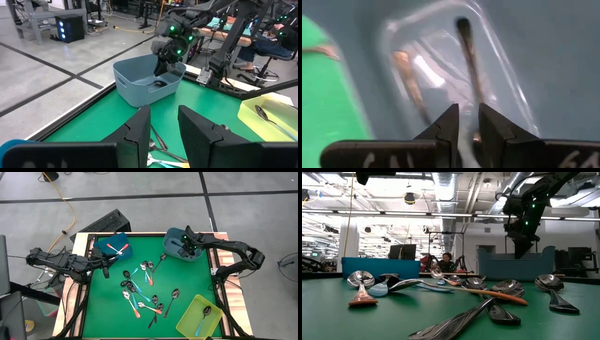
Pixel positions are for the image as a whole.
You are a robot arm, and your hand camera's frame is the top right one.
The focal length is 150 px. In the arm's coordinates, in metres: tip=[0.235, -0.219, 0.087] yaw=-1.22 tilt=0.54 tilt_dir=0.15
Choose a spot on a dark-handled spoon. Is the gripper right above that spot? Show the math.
Dark-handled spoon: pixel (470, 65)
Spot straight below the gripper: (452, 110)
Gap right in the picture ≈ 0.024 m
Gap up in the picture ≈ 0.060 m
Picture right, in the arm's axes = (cos(yaw), sin(yaw)) = (cos(-1.22), sin(-1.22)) = (0.344, -0.939)
Picture up, in the arm's axes = (-sin(yaw), cos(yaw)) = (0.939, 0.344)
Move = gap right × picture right + gap up × picture up = 0.024 × (0.344, -0.939) + 0.060 × (0.939, 0.344) = (0.065, -0.002) m
Target = tip + move = (0.235, -0.219) + (0.065, -0.002) = (0.300, -0.221) m
Length of the move = √(0.065² + (-0.002)²) = 0.065 m
Lined up (within 0.02 m)? 0.065 ≥ 0.02, so no
